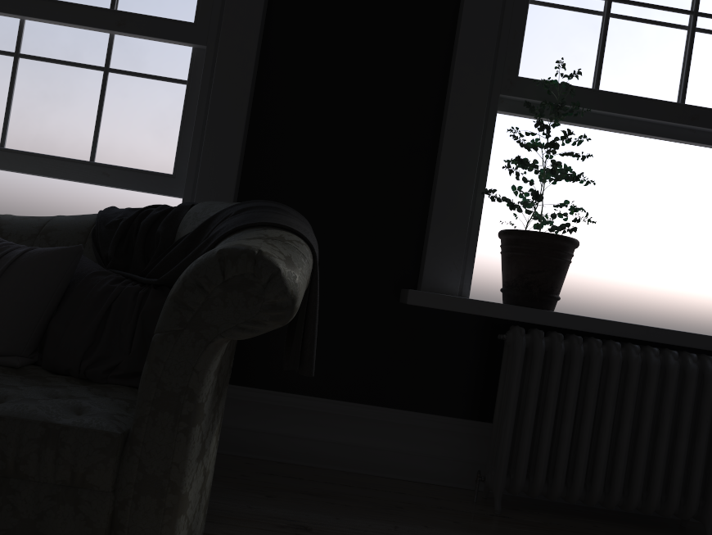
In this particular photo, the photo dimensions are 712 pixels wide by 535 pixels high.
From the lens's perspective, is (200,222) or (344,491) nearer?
(200,222)

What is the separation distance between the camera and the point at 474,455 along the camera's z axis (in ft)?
11.6

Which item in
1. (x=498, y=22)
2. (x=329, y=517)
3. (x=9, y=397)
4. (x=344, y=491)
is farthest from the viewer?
(x=498, y=22)

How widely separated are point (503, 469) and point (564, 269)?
3.06ft

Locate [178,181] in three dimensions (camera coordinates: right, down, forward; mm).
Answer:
(-849, -410, 3458)

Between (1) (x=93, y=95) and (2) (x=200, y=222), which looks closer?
(2) (x=200, y=222)

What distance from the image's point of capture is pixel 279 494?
2.95 metres

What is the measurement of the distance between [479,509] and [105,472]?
6.16 feet

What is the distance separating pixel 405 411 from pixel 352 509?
0.73m

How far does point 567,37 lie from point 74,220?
7.98ft

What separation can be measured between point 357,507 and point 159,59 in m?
2.26

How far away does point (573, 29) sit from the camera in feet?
11.6

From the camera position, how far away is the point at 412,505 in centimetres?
309

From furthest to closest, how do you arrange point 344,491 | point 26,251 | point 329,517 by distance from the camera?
point 344,491 → point 329,517 → point 26,251

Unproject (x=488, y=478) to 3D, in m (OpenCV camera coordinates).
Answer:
(0.60, 0.95, 3.26)

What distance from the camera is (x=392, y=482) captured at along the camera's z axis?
3405 mm

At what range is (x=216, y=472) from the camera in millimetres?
3124

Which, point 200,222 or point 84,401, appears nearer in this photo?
point 84,401

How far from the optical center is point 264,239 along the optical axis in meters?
2.05

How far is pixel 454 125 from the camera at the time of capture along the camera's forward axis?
345 cm

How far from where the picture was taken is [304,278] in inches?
78.1

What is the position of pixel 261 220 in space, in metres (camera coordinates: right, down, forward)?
(-0.29, -0.14, 2.25)

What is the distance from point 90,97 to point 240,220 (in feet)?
5.36
